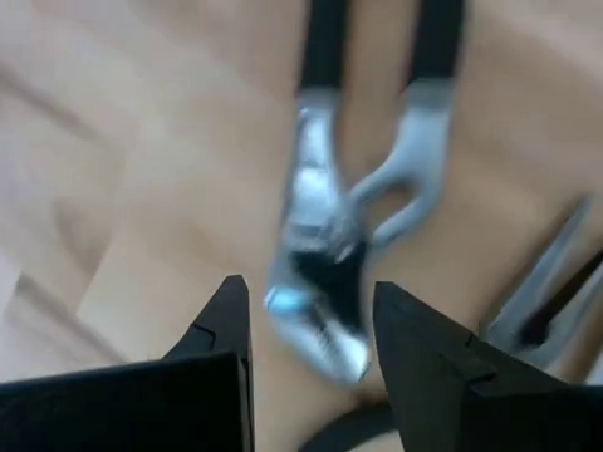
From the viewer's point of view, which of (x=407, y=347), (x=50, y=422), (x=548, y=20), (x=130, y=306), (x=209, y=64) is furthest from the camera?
(x=130, y=306)

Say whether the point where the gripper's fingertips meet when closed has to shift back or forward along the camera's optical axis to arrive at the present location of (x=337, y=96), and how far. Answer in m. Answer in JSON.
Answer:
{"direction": "forward", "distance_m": 0.020}

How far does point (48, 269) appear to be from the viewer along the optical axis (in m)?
0.172

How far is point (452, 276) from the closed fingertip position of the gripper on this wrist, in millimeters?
38

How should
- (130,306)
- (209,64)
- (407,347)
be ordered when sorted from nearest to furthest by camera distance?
(407,347) < (209,64) < (130,306)

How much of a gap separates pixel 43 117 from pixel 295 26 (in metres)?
0.108

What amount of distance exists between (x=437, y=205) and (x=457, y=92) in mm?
34

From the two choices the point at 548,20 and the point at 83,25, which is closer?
the point at 548,20

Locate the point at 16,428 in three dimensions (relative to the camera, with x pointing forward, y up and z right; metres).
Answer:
(0.036, -0.018, -0.025)

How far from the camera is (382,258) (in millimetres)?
131

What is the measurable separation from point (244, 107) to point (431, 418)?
0.110m

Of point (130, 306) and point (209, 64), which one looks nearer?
point (209, 64)

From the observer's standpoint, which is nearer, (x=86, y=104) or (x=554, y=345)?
(x=554, y=345)

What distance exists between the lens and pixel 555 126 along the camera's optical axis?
0.113 m

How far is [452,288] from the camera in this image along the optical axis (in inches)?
4.95

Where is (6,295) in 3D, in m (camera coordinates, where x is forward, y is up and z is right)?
(0.180, -0.031, -0.130)

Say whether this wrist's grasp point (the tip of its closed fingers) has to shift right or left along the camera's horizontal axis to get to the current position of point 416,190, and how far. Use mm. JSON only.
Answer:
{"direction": "right", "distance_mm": 22}

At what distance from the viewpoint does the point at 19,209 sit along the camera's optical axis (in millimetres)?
173

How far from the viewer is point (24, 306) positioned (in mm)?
178

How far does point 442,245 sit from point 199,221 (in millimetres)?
85

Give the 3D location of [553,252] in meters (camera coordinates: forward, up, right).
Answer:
(0.115, -0.008, 0.073)

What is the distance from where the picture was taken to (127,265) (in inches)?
6.31

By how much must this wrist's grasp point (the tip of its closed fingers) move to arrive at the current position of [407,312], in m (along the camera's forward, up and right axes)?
(-0.026, 0.003, 0.009)

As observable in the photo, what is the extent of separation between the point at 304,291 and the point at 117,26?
4.63 inches

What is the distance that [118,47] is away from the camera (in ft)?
0.494

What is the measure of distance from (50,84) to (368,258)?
0.140 m

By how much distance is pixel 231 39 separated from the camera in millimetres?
138
